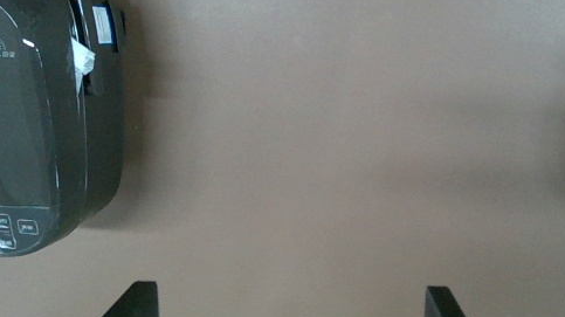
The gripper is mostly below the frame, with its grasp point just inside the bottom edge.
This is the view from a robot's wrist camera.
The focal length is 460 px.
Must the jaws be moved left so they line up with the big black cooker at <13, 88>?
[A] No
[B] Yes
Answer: B
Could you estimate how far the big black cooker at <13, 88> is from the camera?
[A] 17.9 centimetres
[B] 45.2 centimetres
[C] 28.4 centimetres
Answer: B
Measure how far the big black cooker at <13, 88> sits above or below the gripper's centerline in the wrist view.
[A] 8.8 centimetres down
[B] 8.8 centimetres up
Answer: B
